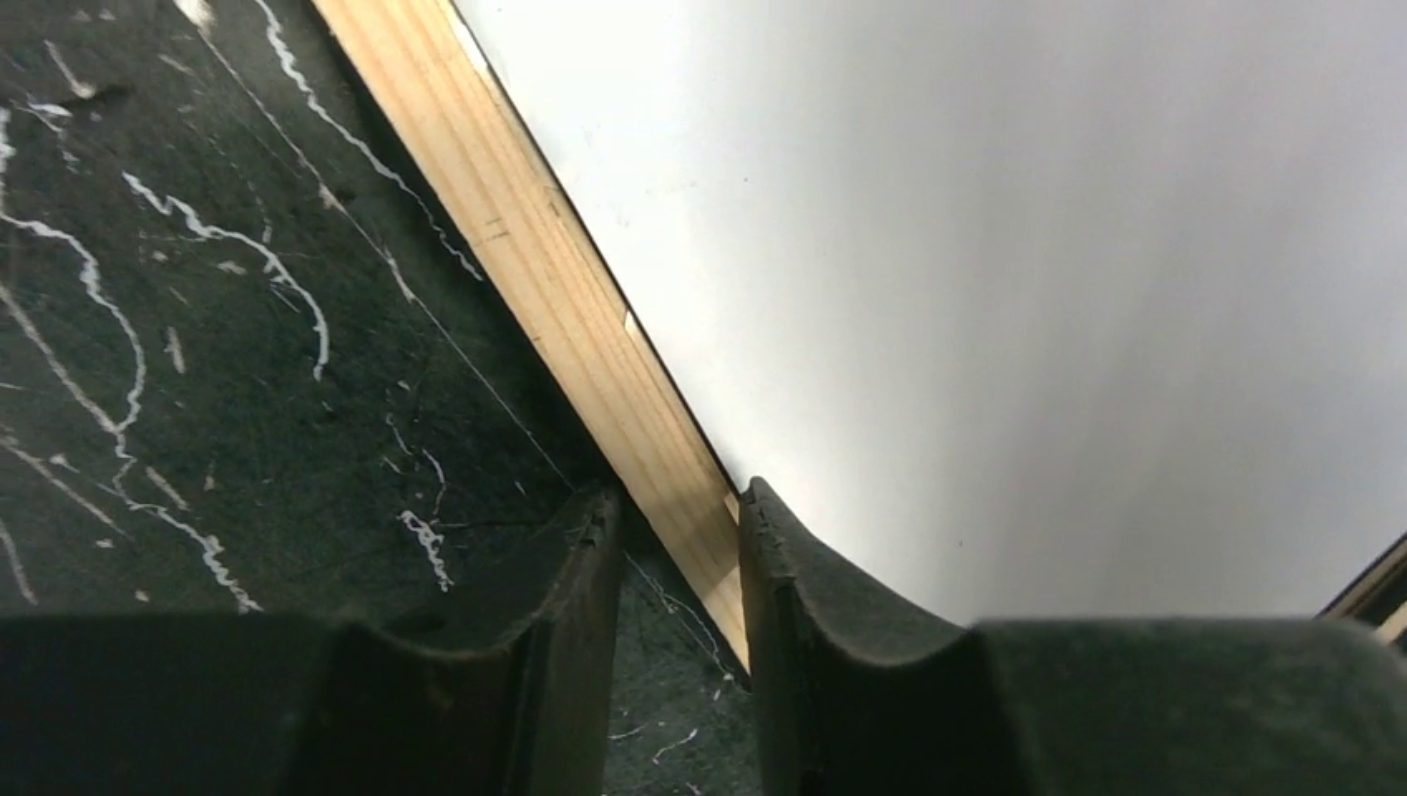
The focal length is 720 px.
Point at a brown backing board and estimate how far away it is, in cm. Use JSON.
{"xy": [407, 42], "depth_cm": 10.8}
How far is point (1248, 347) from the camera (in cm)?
22.9
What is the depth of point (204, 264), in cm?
11.3
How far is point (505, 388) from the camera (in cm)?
13.9
